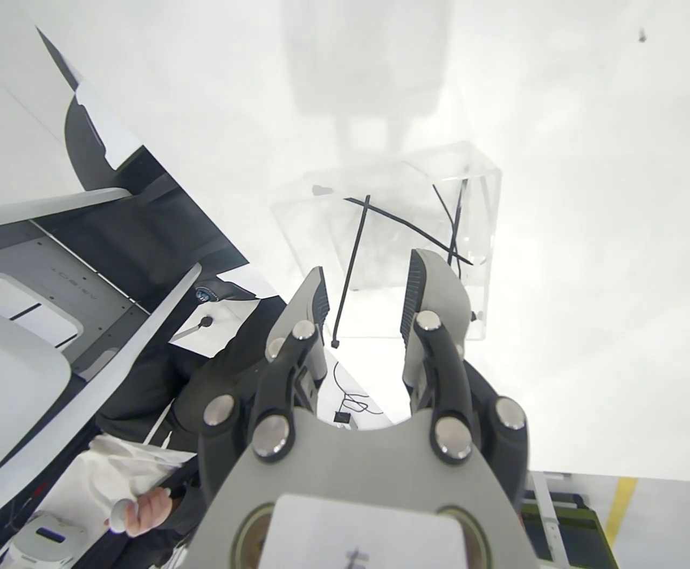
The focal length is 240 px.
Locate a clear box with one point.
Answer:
(483, 307)

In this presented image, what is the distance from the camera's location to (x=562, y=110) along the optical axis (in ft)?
0.33

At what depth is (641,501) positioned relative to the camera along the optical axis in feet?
5.93

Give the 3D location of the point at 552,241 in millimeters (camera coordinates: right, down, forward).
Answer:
(104, -14, 134)

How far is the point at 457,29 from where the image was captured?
0.09m

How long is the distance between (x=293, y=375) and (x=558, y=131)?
14.3 cm

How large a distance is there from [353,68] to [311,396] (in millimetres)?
132

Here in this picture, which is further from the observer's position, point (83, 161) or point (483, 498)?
point (83, 161)

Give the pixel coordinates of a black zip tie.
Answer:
[350,273]

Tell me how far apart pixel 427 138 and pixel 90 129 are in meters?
0.74

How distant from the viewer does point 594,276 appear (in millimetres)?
142

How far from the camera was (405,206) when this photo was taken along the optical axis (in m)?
0.14

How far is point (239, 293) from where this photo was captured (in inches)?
28.24

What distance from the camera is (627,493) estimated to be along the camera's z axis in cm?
175.7

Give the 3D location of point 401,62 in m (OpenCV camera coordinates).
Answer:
(0.015, -0.085, 0.101)

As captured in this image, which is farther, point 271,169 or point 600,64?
point 271,169

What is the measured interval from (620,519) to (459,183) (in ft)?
11.97

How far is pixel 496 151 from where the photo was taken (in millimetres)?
113

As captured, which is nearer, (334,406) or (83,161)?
(83,161)
